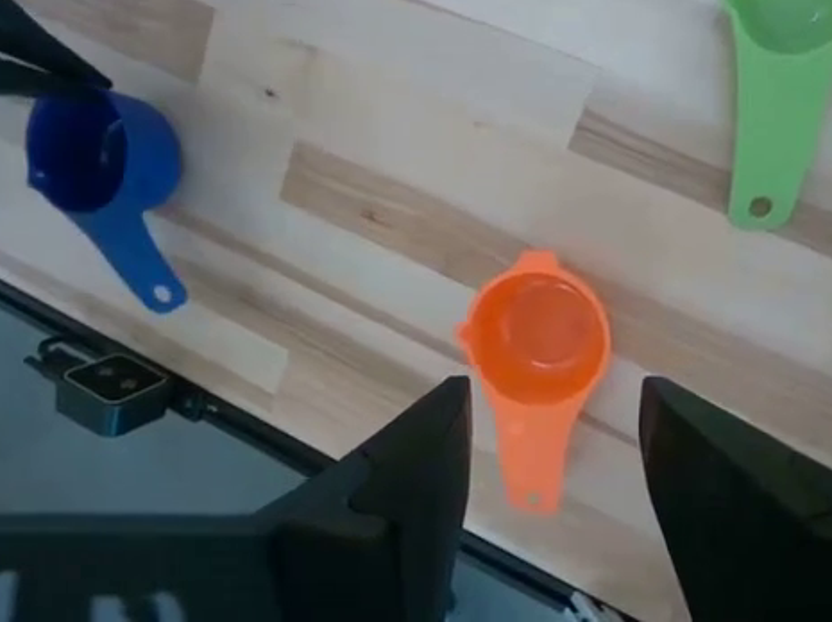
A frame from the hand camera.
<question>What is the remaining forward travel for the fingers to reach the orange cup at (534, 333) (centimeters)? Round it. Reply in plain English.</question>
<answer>Along the gripper's pointing direction, the orange cup at (534, 333) lies ahead of the fingertips by 20 cm.</answer>
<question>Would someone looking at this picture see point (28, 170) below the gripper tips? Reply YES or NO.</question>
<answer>NO.</answer>
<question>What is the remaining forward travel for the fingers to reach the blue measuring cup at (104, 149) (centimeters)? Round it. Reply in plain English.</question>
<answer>Along the gripper's pointing direction, the blue measuring cup at (104, 149) lies ahead of the fingertips by 26 cm.</answer>
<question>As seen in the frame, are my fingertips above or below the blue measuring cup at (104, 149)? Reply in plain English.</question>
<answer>The fingertips appear below the blue measuring cup at (104, 149) in the frame.</answer>
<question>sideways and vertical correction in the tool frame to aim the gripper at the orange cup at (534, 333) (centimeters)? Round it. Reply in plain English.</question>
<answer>To line the gripper up with the orange cup at (534, 333) in its own frame, it should move 1 cm to the right and 7 cm down.</answer>
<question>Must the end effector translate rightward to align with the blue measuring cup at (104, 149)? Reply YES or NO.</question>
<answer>NO.</answer>
